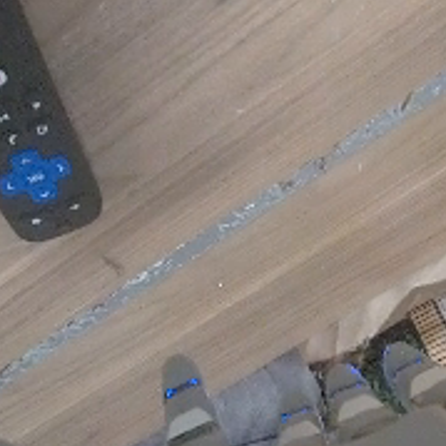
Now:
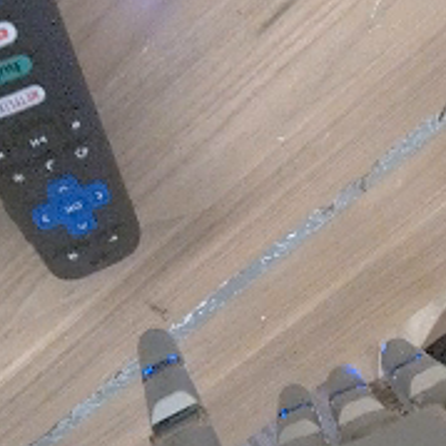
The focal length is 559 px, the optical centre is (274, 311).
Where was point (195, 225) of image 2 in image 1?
[151, 185]
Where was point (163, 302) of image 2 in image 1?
[118, 258]
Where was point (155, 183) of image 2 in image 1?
[112, 139]
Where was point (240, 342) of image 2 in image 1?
[196, 305]
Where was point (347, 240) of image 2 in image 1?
[307, 217]
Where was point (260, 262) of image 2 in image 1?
[217, 229]
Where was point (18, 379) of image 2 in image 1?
out of view
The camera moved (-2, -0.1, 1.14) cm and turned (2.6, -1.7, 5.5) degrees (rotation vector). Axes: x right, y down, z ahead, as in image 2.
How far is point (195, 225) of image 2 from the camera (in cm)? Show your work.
Match in image 1: (151, 185)
Lens distortion: small, but non-square pixels can throw off triangulation
Estimated depth: about 27.9 cm
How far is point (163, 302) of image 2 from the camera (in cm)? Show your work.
Match in image 1: (118, 258)
Lens distortion: small
Without the rotation = (118, 258) rotated by (-2.6, 1.7, -5.5) degrees = (133, 298)
Shift in x = 133 - 163 = -30 px
Pixels from centre = 133 - 274 = -141 px
Depth = (focal length * move right - pixels from centre * move ahead) / shift = (559 * (-2) - (-141) * 1.14) / (-30) = (-1118 - (-160.74)) / (-30) = -957.26 / (-30) = 31.9 cm
